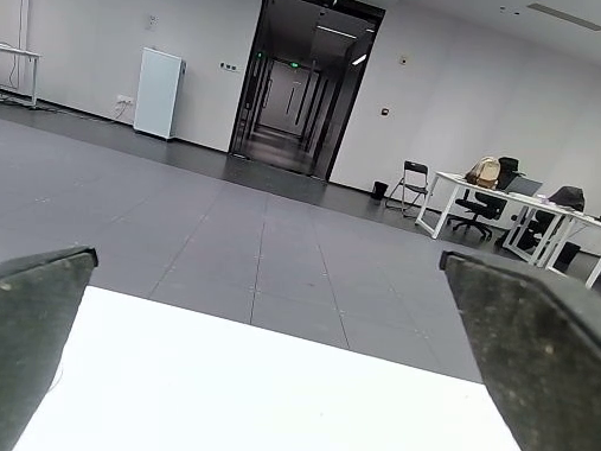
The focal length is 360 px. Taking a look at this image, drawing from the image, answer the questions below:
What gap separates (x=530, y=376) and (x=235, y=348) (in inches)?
12.54

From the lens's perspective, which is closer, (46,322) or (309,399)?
(46,322)

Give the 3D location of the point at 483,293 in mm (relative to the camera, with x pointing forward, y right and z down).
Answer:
(83, 40, 15)

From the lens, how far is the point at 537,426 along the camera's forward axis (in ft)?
0.224

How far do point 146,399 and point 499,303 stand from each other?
0.277 metres

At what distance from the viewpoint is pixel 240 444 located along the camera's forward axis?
0.260 meters

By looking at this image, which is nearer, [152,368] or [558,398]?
[558,398]

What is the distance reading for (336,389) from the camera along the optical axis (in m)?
0.345

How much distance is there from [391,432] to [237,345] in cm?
16.0

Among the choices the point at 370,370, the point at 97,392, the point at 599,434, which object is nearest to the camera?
the point at 599,434

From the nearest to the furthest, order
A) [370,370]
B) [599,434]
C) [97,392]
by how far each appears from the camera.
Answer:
[599,434] < [97,392] < [370,370]

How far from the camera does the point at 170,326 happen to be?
354 millimetres

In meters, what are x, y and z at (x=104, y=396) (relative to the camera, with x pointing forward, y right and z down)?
(0.258, -0.147, 0.129)

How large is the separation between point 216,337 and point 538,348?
33.3cm

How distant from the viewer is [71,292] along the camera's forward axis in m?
0.084

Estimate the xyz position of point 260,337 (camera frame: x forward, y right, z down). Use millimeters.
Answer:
(383, -44, 121)

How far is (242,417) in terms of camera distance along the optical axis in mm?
283

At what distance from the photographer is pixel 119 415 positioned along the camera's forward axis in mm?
248

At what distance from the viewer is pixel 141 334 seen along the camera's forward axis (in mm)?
332

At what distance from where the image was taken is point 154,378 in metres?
0.289

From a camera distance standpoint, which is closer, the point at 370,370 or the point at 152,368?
the point at 152,368

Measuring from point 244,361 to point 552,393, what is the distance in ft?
1.022

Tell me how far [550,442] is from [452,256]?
0.044 meters
